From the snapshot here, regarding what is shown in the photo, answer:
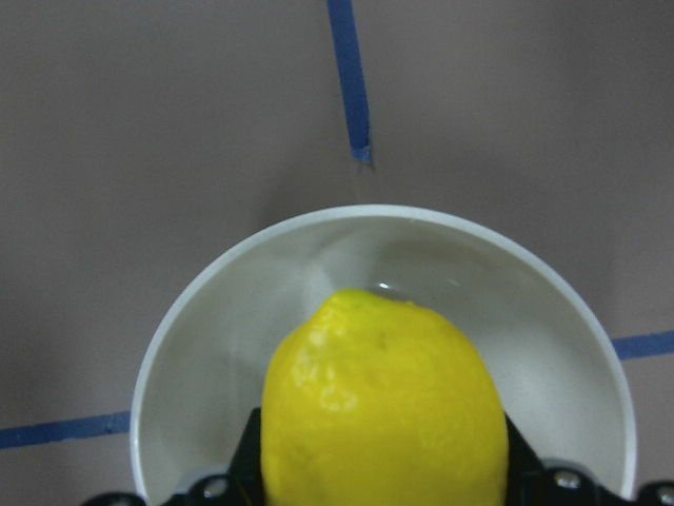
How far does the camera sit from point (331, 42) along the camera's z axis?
0.658 ft

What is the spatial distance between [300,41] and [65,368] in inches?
7.20

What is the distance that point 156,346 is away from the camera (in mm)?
153

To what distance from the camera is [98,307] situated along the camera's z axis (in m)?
0.224

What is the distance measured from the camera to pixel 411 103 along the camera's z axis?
202 millimetres

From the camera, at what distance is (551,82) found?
0.197m

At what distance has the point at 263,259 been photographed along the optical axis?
18.2 cm

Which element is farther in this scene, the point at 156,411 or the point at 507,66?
the point at 507,66

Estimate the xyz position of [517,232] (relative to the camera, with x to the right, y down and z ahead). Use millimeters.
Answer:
(75, -9, 206)

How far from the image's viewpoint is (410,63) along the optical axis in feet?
0.655

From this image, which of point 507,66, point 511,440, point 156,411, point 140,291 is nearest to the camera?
point 511,440

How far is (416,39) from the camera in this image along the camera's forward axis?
198 millimetres

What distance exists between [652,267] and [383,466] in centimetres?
15.4

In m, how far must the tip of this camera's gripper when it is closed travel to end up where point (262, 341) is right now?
0.063

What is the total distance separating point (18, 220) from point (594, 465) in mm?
269

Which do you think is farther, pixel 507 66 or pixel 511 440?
pixel 507 66

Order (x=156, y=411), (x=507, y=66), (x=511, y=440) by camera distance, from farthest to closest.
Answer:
(x=507, y=66)
(x=156, y=411)
(x=511, y=440)

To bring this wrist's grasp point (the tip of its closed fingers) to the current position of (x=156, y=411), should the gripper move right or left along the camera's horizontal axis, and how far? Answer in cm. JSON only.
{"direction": "left", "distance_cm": 7.2}

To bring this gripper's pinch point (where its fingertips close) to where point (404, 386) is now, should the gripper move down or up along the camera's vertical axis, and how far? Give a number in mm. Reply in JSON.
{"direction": "up", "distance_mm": 24}

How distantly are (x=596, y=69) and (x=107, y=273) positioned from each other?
225mm

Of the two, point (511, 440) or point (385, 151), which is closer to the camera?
point (511, 440)

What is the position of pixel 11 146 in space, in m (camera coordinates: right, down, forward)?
(-0.146, -0.048, 0.217)

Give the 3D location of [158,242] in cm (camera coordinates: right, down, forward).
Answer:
(-8.0, -0.4, 21.8)

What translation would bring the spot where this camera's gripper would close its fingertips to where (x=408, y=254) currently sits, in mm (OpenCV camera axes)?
(16, -57, 38)

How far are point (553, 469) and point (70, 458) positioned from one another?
224mm

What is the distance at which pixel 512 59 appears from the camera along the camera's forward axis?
7.74 inches

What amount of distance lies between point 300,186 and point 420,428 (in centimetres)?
12.0
